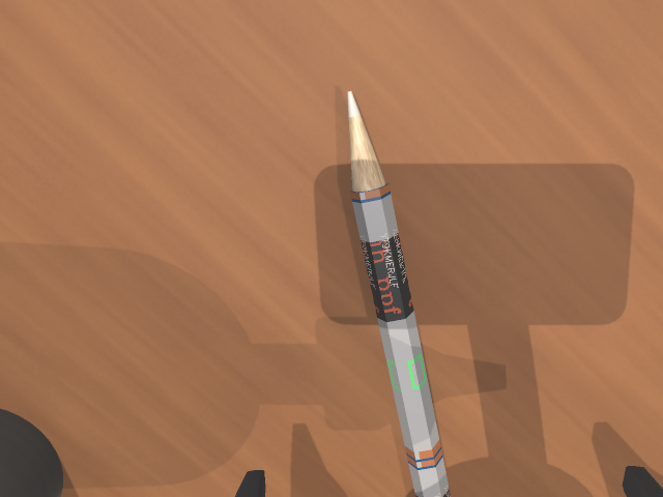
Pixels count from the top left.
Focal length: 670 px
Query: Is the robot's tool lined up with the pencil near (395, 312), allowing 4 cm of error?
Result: yes
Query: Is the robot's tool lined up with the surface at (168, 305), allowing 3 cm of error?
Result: no
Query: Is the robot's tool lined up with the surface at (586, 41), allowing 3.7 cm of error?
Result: no
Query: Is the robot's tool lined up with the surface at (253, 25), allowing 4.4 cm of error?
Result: no
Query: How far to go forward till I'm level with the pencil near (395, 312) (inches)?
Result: 1.2 in
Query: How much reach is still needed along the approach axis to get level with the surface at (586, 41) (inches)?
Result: 1.9 in
